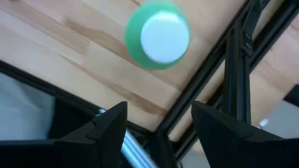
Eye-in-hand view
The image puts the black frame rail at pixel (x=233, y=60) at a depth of 18.9 cm.
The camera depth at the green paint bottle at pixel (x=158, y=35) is 9.2 cm.
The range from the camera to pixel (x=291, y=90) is 28.4 cm.
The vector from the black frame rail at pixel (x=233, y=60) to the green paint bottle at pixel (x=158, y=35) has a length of 14.0 cm.
